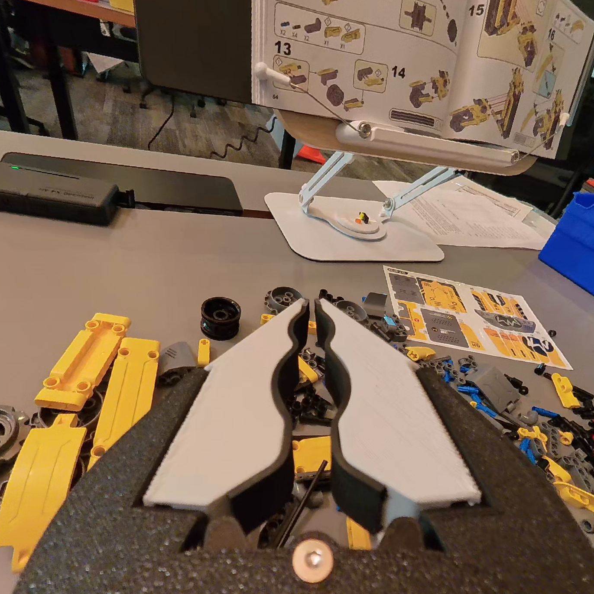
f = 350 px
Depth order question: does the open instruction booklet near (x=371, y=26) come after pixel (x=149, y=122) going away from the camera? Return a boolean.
False
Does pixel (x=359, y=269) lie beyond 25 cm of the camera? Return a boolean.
True
